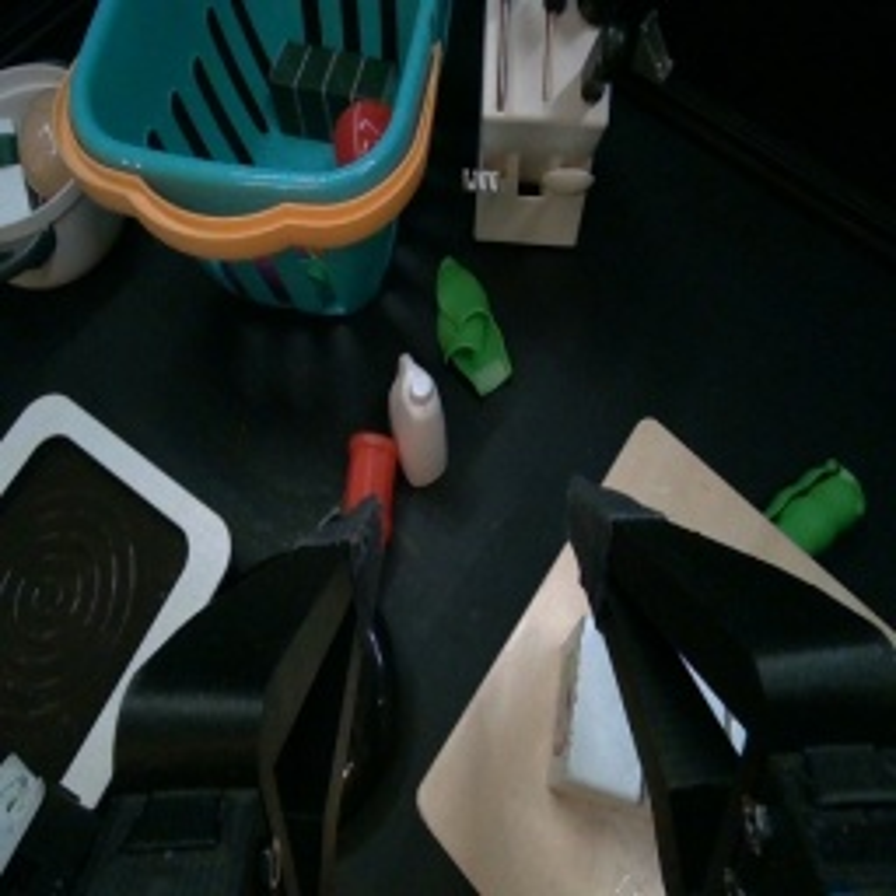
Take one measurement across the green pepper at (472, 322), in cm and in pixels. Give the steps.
True size ≈ 3.8 cm
Endpoints: (439, 336), (491, 315)
Size in the image = sqrt((491 - 439)^2 + (336 - 315)^2) = 56 px
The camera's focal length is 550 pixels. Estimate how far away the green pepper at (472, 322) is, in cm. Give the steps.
Distance = focal length * true size / size in the image = 550 * 3.8 / 56 = 37.3 cm
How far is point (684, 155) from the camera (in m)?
0.46
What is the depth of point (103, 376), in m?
0.39
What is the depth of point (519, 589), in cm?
33.4
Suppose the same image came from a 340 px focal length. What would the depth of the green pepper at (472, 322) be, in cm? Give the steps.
Distance = focal length * true size / size in the image = 340 * 3.8 / 56 = 23.1 cm
